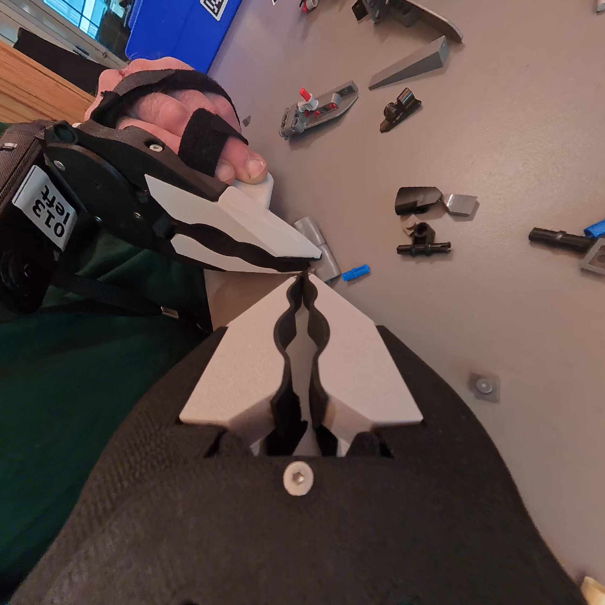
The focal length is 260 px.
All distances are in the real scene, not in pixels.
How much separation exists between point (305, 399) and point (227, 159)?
15.1 centimetres

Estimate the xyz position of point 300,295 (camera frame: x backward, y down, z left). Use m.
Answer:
(-0.130, -0.004, 0.001)

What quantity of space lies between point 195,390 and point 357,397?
4.4 cm

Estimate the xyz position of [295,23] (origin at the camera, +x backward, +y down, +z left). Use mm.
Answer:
(-256, -281, 6)

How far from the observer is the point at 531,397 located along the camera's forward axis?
0.09m

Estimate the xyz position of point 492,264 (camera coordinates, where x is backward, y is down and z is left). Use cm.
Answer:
(-10.5, -1.6, -7.8)

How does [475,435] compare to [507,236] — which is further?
[507,236]

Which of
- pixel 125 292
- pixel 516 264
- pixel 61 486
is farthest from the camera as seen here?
pixel 125 292

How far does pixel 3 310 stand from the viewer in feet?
0.40

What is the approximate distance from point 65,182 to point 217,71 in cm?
38.0

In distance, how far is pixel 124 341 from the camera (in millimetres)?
215

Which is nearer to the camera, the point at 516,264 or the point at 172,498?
the point at 172,498

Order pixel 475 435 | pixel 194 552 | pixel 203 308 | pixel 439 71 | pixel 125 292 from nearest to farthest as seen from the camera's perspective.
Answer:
pixel 194 552 → pixel 475 435 → pixel 439 71 → pixel 125 292 → pixel 203 308

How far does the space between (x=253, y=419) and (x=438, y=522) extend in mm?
43

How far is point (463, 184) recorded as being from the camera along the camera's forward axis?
4.67 inches

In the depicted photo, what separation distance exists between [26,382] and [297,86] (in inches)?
12.45

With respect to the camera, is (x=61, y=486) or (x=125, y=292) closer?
(x=61, y=486)

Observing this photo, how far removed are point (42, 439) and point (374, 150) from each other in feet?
0.93

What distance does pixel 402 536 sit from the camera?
4.3 centimetres

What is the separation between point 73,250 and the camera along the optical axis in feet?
0.76

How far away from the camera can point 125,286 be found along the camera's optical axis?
23.4 centimetres

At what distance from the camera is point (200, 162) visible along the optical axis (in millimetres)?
139

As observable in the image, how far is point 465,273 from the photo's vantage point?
0.364 feet
